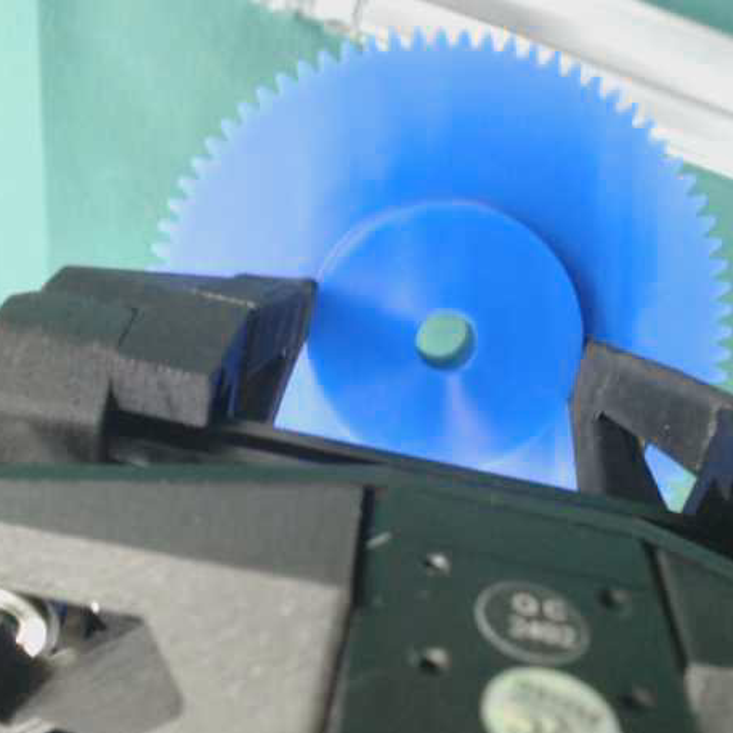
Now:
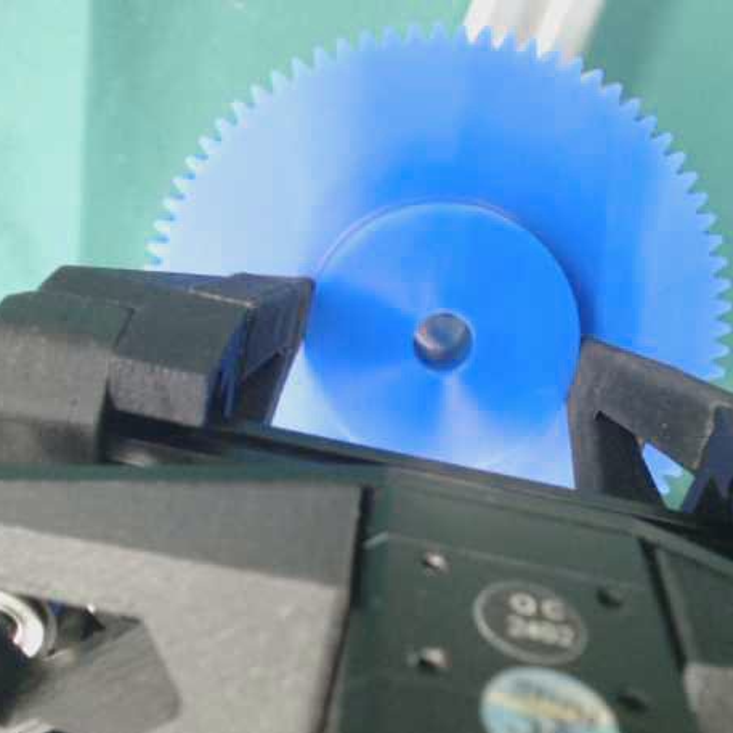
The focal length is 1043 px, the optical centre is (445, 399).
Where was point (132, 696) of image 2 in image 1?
moved
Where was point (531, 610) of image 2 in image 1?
moved
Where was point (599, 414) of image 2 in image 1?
moved
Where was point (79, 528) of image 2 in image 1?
moved
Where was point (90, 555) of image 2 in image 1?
moved
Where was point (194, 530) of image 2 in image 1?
moved
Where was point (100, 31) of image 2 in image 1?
out of view
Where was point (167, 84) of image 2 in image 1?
out of view
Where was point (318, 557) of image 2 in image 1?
moved
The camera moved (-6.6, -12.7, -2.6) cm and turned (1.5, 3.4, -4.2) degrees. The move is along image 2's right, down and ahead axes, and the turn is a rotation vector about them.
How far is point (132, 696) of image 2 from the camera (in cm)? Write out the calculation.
In image 1: it moved, so can't triangulate
Depth ≈ 9.6 cm
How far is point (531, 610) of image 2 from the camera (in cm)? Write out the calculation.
In image 1: it moved, so can't triangulate
Depth ≈ 8.9 cm
